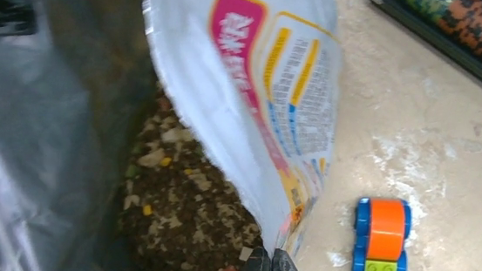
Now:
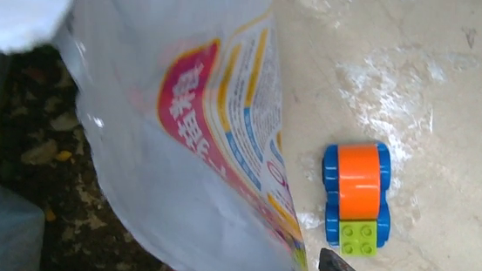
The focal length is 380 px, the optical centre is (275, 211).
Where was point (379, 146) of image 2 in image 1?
[403, 202]
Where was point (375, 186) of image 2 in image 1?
[399, 234]
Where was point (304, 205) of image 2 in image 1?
[334, 245]
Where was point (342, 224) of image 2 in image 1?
[368, 262]
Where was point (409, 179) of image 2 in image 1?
[423, 233]
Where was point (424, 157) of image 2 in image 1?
[436, 216]
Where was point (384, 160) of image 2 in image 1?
[407, 214]
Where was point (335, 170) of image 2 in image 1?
[367, 217]
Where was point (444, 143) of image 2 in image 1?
[453, 207]
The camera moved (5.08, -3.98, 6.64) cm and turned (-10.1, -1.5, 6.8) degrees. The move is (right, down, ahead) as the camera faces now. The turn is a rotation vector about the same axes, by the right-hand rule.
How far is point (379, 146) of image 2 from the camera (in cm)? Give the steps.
Same point in image 1: (403, 202)
Lens distortion: small
With the camera's turn undone = (403, 202) rotated by (10.1, 1.5, -6.8) degrees = (411, 117)
Parallax in x = 411 − 379 = 32 px
Pixels from centre = 411 − 275 = 136 px
Depth = (focal length × move right − pixels from centre × move ahead) ÷ parallax = (380 × 5.08 − 136 × 6.64) ÷ 32 = (1930.4 − 903.04) ÷ 32 = 1027.36 ÷ 32 = 32.1 cm
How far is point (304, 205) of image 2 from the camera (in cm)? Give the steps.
Same point in image 1: (334, 245)
Lens distortion: small
With the camera's turn undone = (334, 245) rotated by (10.1, 1.5, -6.8) degrees = (344, 170)
Parallax in x = 344 − 304 = 40 px
Pixels from centre = 344 − 275 = 69 px
Depth = (focal length × move right − pixels from centre × move ahead) ÷ parallax = (380 × 5.08 − 69 × 6.64) ÷ 40 = (1930.4 − 458.16) ÷ 40 = 1472.24 ÷ 40 = 36.8 cm
